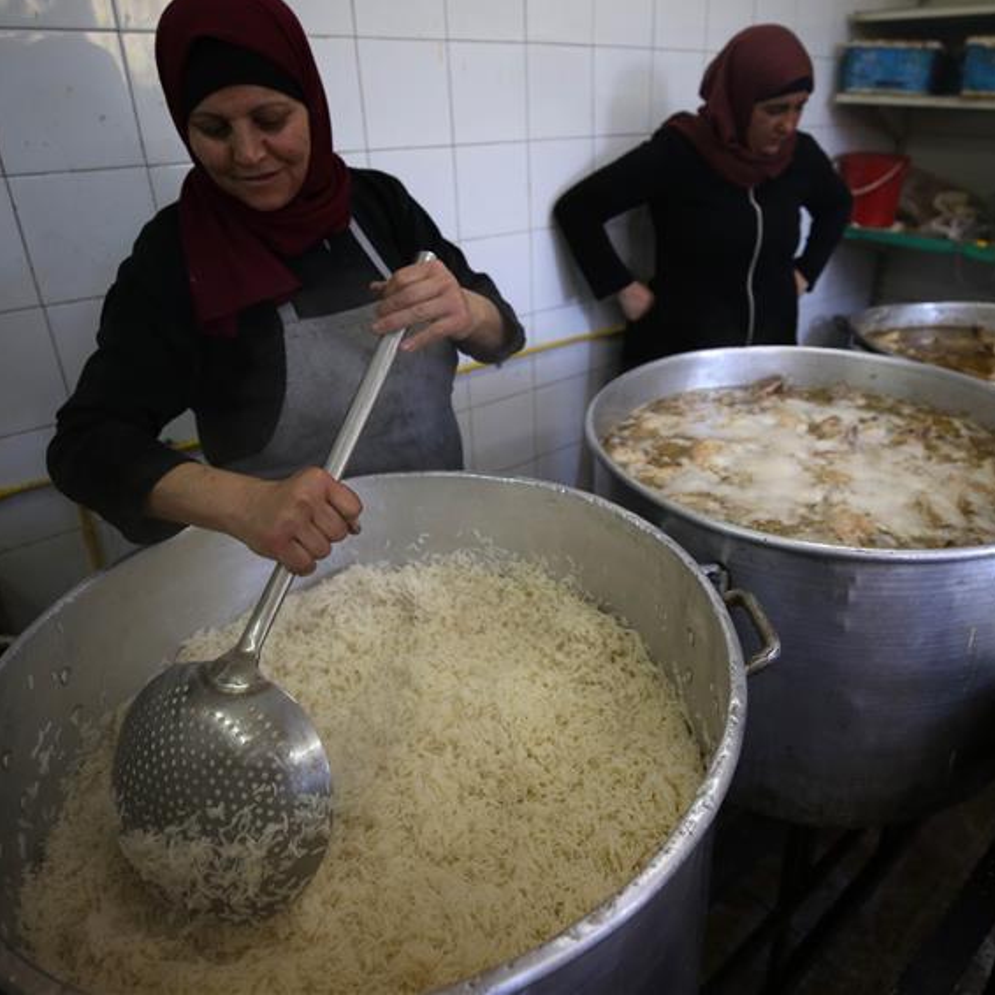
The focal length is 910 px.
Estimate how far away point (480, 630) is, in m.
0.986
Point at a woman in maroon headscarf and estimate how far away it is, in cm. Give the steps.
Pixel: (266, 310)
Opposite edges: (250, 547), (282, 4)
Apparent span = sqrt((282 - 250)^2 + (547 - 4)^2) = 544 px
Real span: about 58.7 cm
Depth = focal length * real span / apparent span = 910 * 58.7 / 544 = 98.2 cm
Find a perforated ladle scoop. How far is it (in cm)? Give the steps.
Pixel: (232, 758)
Opposite edges: (185, 911), (417, 257)
Apparent span = sqrt((417 - 185)^2 + (911 - 257)^2) = 694 px
Real span: about 57.3 cm
Depth = focal length * real span / apparent span = 910 * 57.3 / 694 = 75.1 cm
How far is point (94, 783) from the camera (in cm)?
82.4
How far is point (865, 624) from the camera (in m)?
0.925
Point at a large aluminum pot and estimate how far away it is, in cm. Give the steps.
Pixel: (874, 614)
Opposite edges: (779, 350), (944, 800)
Apparent span = sqrt((944 - 779)^2 + (800 - 350)^2) = 479 px
Real span: about 51.9 cm
Depth = focal length * real span / apparent span = 910 * 51.9 / 479 = 98.6 cm
